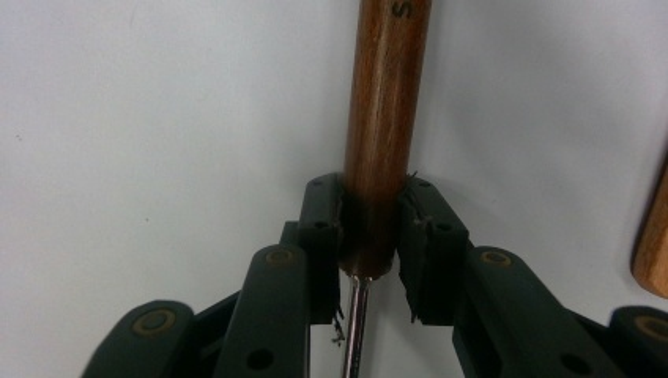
How much distance separates the camera from the dark wooden handle seen at x=385, y=118 in mm?
Answer:
79
Could you estimate how far the thin metal shaft seen at x=355, y=331 is from the camera in mm?
Answer:
93
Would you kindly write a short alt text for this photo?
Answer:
A dark two-fingered gripper holds a brown wooden handle with a thin metal shaft over a pale surface.
Does the point at x=252, y=30 sit beyond the 50mm mark from the camera?
Answer:
yep
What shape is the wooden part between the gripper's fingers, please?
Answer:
A long, rounded rod
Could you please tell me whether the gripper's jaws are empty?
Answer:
No, the jaws are closed around something.
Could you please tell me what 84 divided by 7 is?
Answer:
84 divided by 7 is 12.
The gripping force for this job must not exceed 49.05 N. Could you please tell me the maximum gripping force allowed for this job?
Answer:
49.05 N
